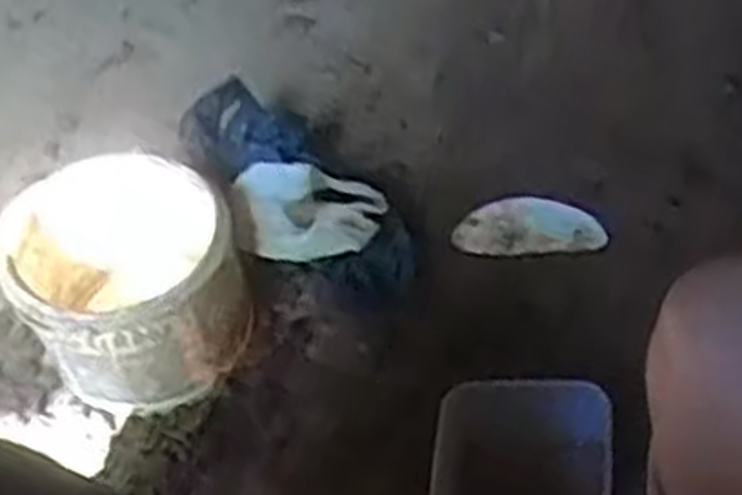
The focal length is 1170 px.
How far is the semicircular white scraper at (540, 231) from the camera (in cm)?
110.8
